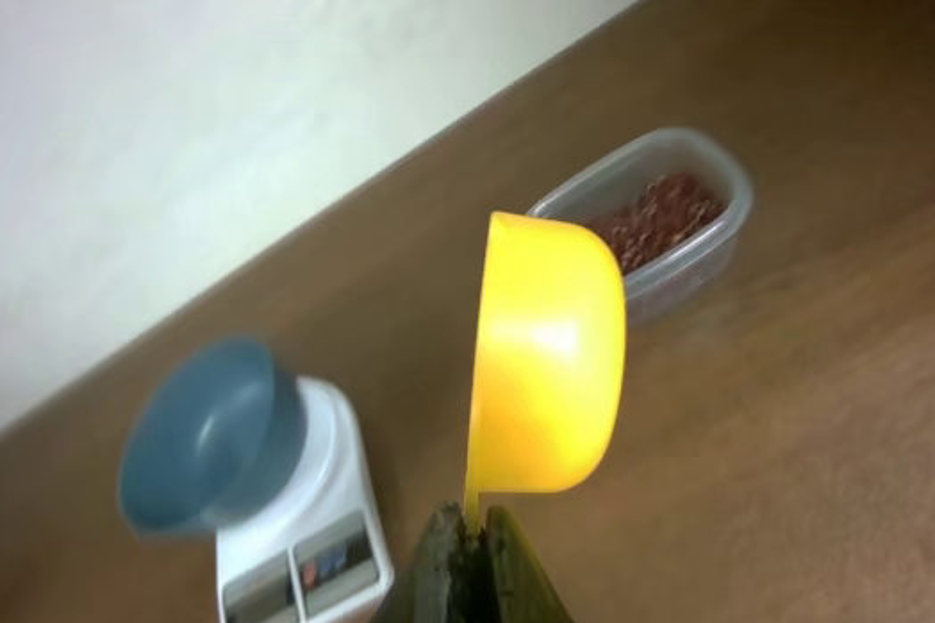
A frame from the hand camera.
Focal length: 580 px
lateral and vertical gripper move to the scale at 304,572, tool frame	left by 13.7 cm and down by 29.0 cm
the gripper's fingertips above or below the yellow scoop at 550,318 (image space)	below
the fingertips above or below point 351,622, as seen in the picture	above
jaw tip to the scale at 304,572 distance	40.7 cm
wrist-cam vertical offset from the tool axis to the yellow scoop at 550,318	up by 2.8 cm
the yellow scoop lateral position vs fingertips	right by 1.3 cm
